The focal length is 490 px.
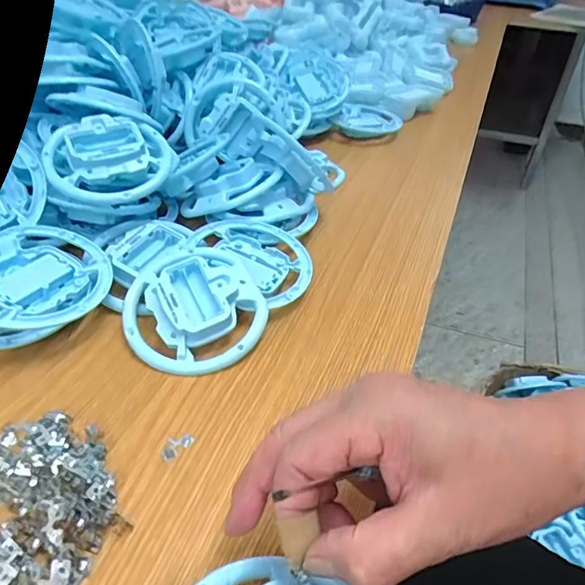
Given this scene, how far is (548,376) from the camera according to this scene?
790 millimetres

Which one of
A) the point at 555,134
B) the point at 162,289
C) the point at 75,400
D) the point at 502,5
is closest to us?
the point at 75,400

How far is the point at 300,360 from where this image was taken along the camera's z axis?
14.00 inches

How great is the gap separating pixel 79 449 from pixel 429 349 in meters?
1.261

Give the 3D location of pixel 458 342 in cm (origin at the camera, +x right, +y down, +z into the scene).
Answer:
(49.4, 14.8, 146.7)

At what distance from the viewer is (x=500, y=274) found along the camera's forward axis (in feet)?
5.510

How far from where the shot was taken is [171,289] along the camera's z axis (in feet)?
1.153

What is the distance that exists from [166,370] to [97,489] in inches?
3.66

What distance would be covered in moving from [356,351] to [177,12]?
495 mm

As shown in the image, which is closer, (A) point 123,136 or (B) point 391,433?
(B) point 391,433

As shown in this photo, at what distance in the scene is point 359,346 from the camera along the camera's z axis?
1.218 ft

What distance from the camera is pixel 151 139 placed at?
45.3 centimetres

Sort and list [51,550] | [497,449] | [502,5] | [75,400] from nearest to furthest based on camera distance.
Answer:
[497,449], [51,550], [75,400], [502,5]

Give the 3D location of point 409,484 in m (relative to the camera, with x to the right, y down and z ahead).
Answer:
(0.046, 0.075, 0.193)

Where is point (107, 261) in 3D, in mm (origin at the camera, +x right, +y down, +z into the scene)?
(-145, -24, 386)

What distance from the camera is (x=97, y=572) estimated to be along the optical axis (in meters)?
0.239

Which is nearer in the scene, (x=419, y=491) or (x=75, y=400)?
(x=419, y=491)

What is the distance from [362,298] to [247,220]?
0.126 m

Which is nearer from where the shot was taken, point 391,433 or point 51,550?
point 391,433

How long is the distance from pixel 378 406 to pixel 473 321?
143.2 cm

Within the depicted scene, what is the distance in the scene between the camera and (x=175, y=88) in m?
0.554

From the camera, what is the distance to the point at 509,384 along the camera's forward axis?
0.788 metres

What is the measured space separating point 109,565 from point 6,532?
2.12 inches
